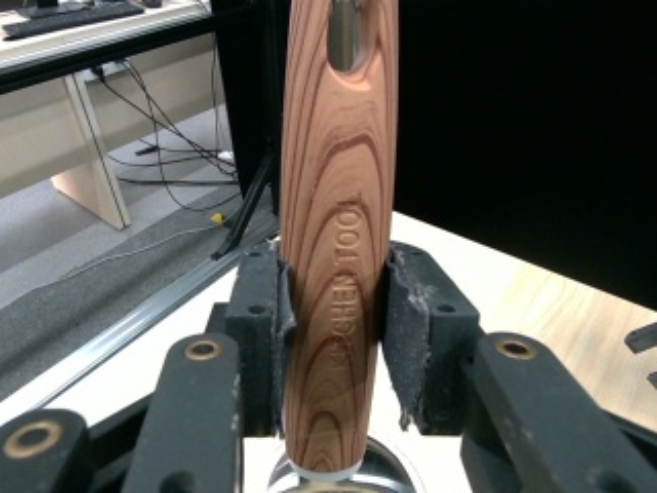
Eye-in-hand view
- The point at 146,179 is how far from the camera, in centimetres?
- approximately 210.3 centimetres
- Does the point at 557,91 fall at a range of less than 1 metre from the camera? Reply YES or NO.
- YES
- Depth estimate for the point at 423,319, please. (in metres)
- approximately 0.078 metres
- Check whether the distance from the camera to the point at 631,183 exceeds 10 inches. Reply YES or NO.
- YES
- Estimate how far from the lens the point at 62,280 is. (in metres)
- approximately 1.540 metres
